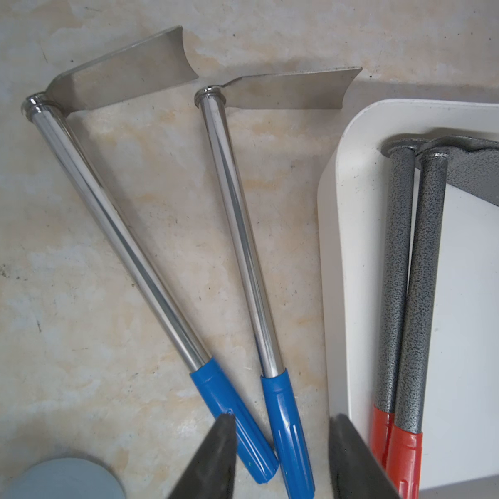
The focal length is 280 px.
If the photo were cut vertically halfway between the blade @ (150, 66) and the speckled rough-coated shaft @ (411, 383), would the speckled rough-coated shaft be on the left or right piece?
A) right B) left
A
If the hand sits mid-frame, which side of it, left or right, has more room to spare because of the speckled rough-coated shaft?
A) right B) left
B
Should a centred tool travel away from or towards the left side of the frame to grab the blade?
A) away from B) towards
B
